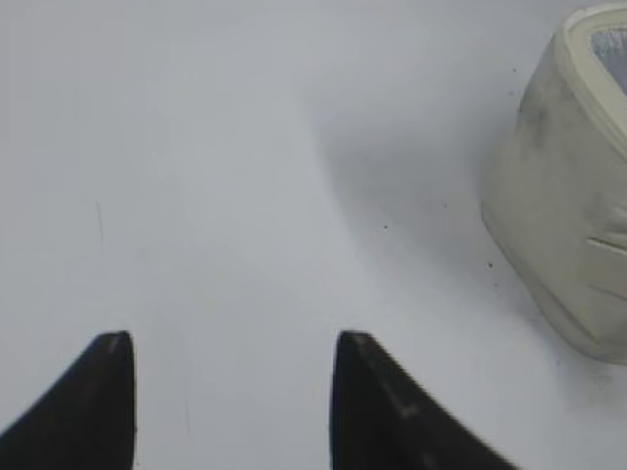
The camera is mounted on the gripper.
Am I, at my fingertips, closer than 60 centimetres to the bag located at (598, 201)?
yep
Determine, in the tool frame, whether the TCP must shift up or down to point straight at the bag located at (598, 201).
down
